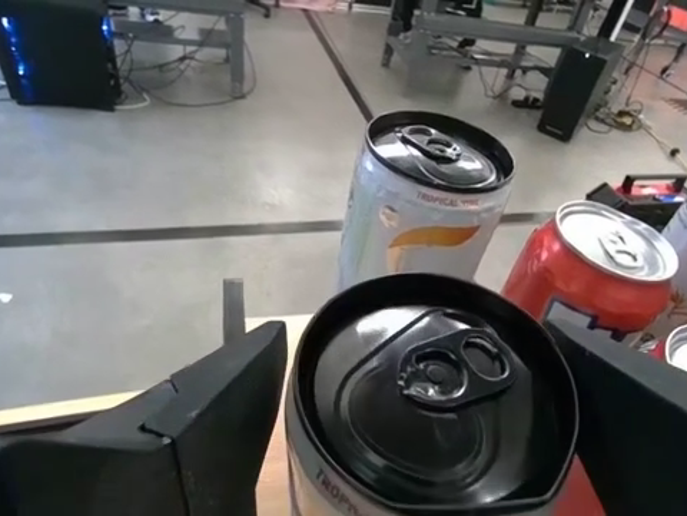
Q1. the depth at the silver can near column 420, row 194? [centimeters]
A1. The camera is 14.5 cm from the silver can near column 420, row 194.

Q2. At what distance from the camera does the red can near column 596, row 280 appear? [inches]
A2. It's roughly 7.2 in from the lens.

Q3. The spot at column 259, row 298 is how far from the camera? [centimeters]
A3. Its depth is about 165.3 cm.

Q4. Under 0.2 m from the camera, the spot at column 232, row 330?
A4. no

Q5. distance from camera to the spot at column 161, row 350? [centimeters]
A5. Roughly 144.3 cm.

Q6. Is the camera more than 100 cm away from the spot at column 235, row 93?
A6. yes

